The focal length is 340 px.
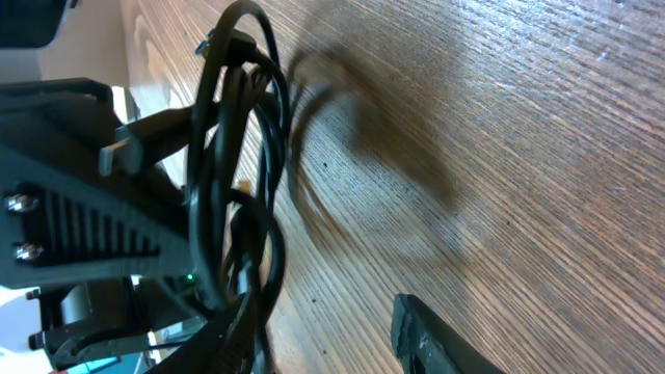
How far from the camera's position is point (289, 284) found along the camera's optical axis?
25.6cm

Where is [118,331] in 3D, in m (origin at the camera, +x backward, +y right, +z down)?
(-0.309, -0.194, 0.135)

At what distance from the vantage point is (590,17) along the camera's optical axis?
82 mm

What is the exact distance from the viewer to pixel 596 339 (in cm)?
9.5

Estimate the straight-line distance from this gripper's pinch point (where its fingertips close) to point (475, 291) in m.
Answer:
0.06

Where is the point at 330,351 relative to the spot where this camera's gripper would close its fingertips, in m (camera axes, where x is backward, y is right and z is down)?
(-0.130, 0.001, 0.076)

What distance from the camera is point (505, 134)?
0.342 feet

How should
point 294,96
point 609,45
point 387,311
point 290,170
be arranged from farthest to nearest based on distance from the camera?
point 290,170 > point 294,96 > point 387,311 > point 609,45

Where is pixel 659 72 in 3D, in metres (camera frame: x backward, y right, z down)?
(-0.075, 0.074, -0.026)

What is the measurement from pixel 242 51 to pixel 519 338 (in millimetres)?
151

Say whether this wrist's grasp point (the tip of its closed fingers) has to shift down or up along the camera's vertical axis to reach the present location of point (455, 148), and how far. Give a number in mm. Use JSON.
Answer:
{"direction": "up", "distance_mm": 48}

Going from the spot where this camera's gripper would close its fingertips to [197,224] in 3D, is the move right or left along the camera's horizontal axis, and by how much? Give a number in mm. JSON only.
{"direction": "left", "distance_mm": 44}

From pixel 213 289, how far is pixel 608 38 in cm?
13.5

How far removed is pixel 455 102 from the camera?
11.6 centimetres

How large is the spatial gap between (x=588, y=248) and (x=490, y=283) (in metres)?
0.03

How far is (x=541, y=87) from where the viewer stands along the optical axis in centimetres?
9.4

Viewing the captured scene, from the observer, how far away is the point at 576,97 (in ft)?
0.29

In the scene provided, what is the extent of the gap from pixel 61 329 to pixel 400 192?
12.61 inches

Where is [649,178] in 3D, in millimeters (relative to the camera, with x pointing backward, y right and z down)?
(-79, 76, -2)

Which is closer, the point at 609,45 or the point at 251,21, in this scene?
the point at 609,45

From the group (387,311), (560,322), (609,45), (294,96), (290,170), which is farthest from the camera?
(290,170)

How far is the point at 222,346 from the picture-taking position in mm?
66

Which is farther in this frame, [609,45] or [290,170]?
[290,170]

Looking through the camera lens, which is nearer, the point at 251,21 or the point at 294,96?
the point at 294,96

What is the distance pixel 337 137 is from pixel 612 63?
0.11m

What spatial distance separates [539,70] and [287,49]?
0.14 m

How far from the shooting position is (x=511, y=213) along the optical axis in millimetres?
108
